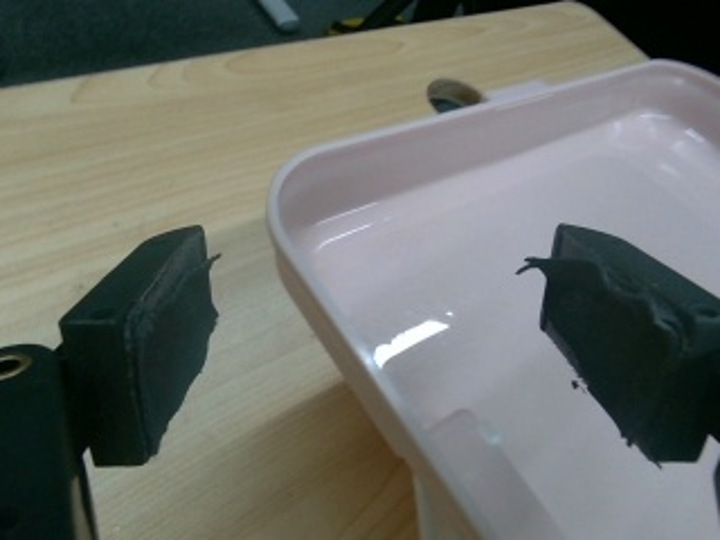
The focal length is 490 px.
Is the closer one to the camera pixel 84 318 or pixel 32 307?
pixel 84 318

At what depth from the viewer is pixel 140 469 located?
168 millimetres

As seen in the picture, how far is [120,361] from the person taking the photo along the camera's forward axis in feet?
0.227

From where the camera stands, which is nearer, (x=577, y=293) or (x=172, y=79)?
(x=577, y=293)

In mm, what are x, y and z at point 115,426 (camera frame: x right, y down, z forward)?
(-37, 24, 73)

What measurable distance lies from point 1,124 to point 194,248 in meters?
0.200

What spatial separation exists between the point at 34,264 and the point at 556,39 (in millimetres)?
436

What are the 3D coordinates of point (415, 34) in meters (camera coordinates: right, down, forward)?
(0.041, -0.178, 0.368)

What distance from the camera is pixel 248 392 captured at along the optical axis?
0.634 ft

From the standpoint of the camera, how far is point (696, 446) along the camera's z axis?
0.253ft

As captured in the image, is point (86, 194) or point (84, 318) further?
point (86, 194)

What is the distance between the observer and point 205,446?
0.585 feet

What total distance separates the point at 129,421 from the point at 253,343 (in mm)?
133

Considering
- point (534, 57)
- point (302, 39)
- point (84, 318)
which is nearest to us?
point (84, 318)

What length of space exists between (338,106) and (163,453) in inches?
8.56

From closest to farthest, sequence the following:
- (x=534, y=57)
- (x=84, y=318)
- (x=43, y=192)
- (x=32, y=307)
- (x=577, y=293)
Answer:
(x=84, y=318) → (x=577, y=293) → (x=32, y=307) → (x=43, y=192) → (x=534, y=57)

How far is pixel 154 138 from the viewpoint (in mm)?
246

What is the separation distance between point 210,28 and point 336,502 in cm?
140.8

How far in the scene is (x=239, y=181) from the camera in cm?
24.8

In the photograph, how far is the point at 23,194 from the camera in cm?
20.9

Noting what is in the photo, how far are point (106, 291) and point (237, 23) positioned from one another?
4.859 ft

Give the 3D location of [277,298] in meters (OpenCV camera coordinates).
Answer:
(-0.037, 0.013, 0.219)

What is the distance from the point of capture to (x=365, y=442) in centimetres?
19.7
